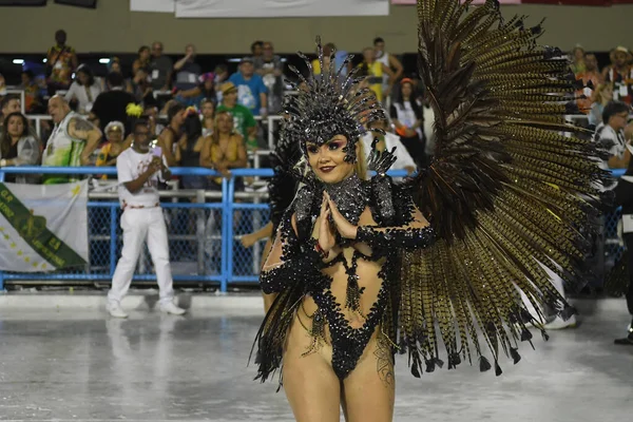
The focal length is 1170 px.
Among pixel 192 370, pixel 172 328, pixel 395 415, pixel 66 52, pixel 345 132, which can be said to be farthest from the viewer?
pixel 66 52

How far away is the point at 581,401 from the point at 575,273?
3.06 m

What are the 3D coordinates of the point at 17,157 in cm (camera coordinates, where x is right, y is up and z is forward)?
(-328, 59, 1290)

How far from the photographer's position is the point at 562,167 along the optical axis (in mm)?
5129

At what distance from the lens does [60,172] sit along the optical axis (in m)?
12.5

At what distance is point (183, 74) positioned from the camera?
1653cm

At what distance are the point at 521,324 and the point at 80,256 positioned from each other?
8190 millimetres

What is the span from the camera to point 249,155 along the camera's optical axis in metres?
14.2

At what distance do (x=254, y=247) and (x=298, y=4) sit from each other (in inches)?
221

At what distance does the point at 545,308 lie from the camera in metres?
5.26

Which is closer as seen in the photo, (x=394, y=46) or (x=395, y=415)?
(x=395, y=415)

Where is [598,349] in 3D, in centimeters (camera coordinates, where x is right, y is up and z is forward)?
(244, -120, 1014)

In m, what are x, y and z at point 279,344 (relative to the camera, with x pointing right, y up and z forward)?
(-0.16, -0.58, 5.06)

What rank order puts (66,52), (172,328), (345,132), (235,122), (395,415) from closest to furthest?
(345,132)
(395,415)
(172,328)
(235,122)
(66,52)

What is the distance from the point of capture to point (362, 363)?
15.8ft

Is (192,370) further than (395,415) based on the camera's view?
Yes

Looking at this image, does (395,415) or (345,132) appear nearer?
(345,132)

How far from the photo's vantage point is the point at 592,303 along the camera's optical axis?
12289 mm

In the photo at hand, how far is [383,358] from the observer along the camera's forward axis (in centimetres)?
487

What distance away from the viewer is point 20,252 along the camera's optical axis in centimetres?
1252

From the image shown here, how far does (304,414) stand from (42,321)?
753cm

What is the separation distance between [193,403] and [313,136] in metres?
3.62

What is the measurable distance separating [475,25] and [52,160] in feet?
28.5
